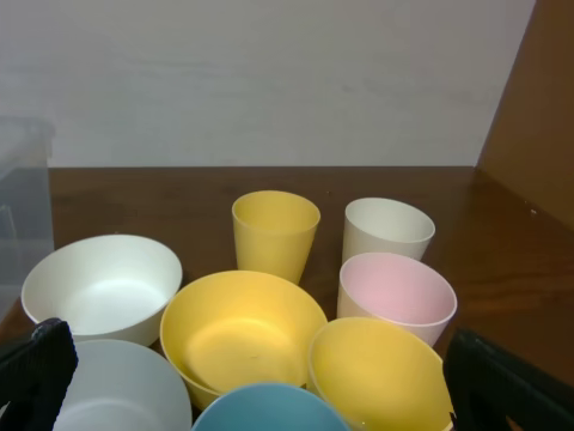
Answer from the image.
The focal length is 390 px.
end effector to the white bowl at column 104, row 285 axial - 224 mm
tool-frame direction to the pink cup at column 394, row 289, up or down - Down
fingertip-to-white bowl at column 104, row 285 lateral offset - Left by 138 mm
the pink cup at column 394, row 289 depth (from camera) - 307 mm
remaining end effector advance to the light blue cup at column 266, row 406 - 64 mm
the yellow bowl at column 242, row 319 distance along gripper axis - 195 mm
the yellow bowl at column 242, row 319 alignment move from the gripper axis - Left by 11 mm, then down by 150 mm
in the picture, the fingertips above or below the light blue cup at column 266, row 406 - Above
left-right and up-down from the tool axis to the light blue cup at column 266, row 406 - Right by 6 mm, then down by 97 mm
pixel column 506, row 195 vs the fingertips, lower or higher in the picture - Higher
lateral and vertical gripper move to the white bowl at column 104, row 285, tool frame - Left by 138 mm, then down by 136 mm
